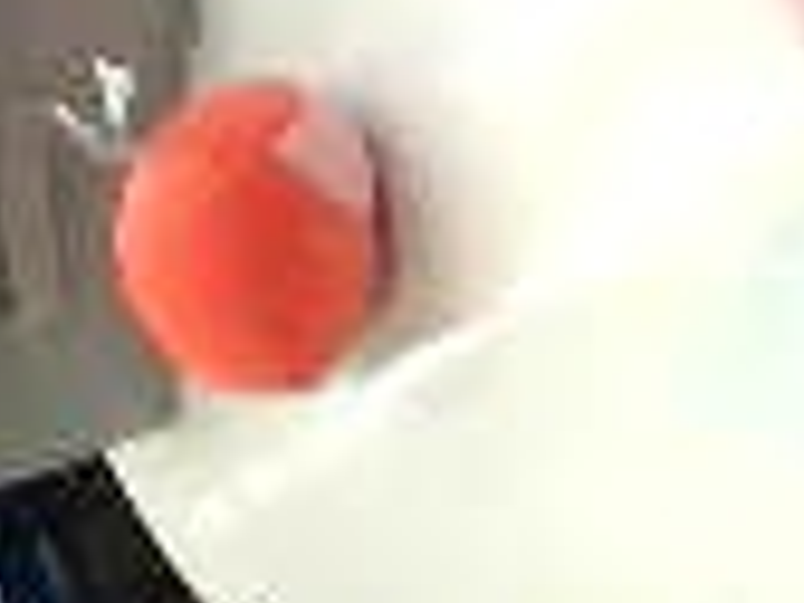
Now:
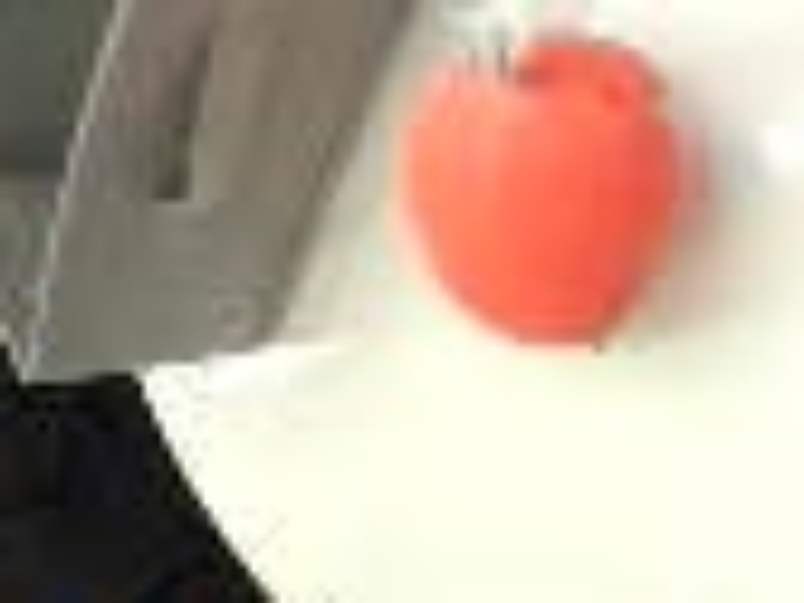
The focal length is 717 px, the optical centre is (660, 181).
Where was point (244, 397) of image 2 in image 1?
[172, 472]
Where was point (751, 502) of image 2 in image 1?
[539, 526]
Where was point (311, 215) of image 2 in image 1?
hidden
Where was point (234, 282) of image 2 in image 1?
[112, 373]
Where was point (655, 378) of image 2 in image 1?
[430, 408]
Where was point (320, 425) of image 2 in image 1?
[224, 490]
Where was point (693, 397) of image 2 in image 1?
[463, 424]
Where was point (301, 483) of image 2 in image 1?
[227, 545]
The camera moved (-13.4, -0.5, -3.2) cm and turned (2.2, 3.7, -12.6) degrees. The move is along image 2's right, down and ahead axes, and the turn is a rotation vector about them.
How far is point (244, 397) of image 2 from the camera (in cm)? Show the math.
In image 1: (172, 472)
Lens distortion: too large to triangulate
Depth: about 43.1 cm
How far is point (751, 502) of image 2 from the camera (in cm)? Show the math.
In image 1: (539, 526)
Lens distortion: too large to triangulate
Depth: about 29.1 cm
